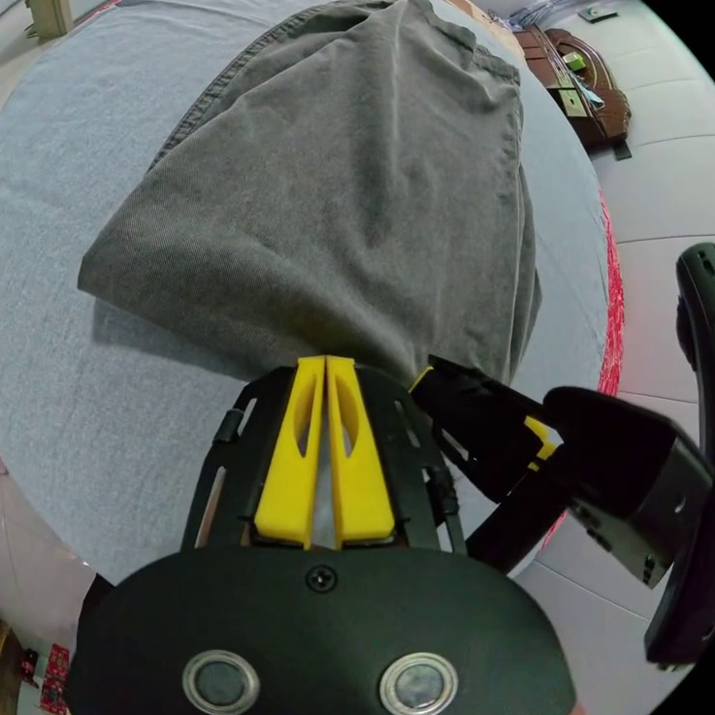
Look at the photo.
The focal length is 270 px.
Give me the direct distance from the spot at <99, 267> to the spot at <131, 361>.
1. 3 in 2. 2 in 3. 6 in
1. 3 in
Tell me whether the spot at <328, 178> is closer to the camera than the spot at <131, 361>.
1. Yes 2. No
2. No
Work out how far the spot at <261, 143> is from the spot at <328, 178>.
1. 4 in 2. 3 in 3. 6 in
2. 3 in
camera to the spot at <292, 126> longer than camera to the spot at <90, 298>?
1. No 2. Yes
2. Yes
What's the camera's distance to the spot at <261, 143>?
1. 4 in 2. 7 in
2. 7 in
